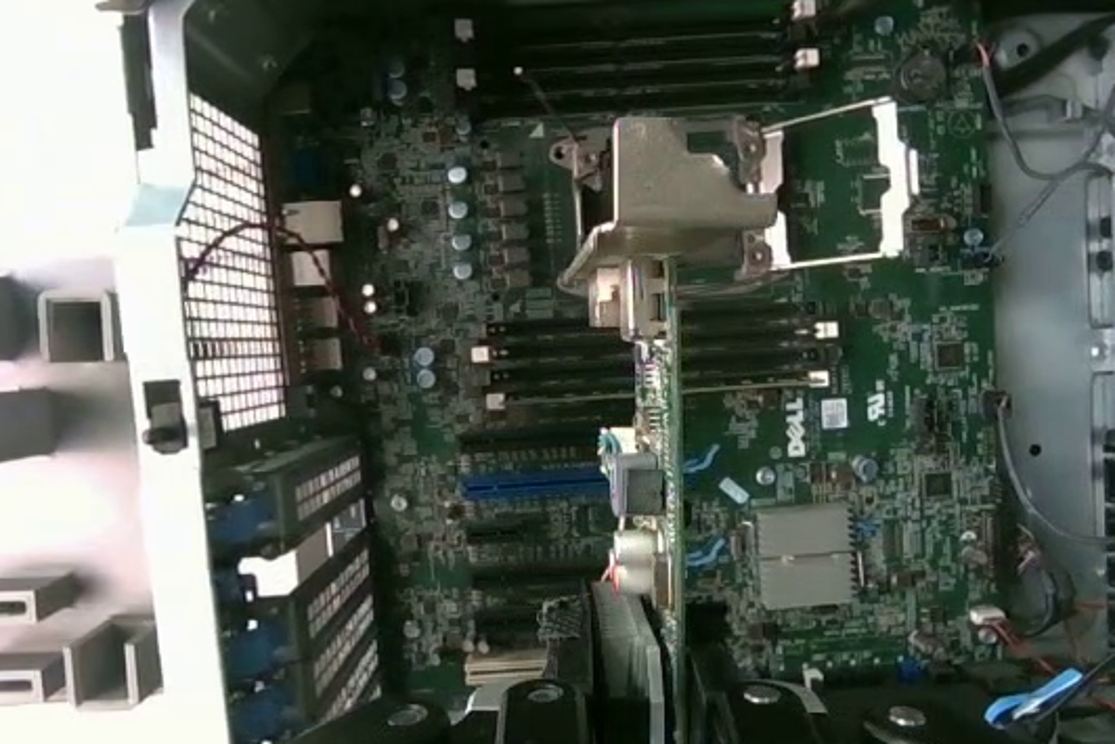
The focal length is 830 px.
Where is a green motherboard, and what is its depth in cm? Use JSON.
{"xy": [837, 380], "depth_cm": 37.0}
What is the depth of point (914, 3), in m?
0.36
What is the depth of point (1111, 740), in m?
0.33
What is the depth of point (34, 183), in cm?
37.9
